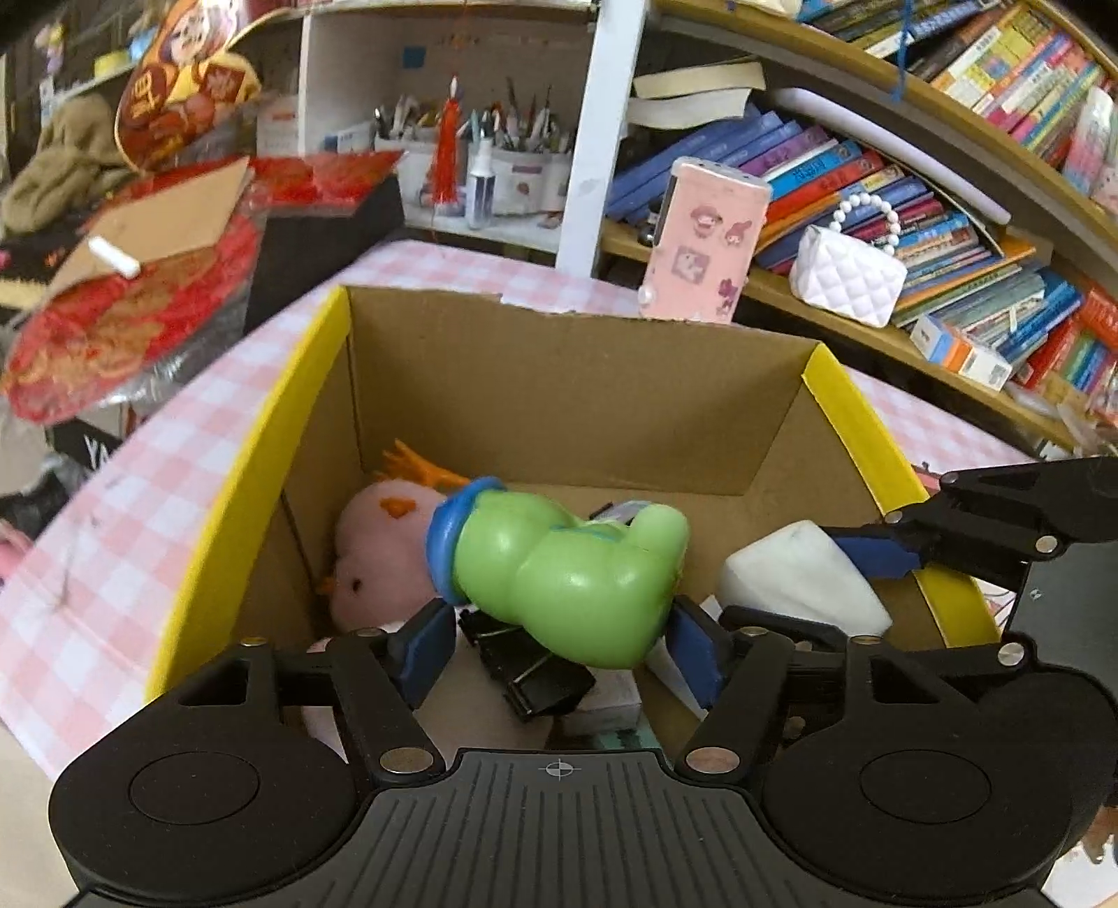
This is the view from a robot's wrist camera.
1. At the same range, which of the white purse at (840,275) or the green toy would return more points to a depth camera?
the white purse
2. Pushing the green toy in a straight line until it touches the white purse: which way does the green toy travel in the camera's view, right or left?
right
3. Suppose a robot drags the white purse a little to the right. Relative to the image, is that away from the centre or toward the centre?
away from the centre
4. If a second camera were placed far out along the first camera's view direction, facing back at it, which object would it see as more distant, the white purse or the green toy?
the green toy
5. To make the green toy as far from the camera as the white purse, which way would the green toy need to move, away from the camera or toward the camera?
away from the camera
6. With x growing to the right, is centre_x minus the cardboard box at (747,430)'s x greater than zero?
no
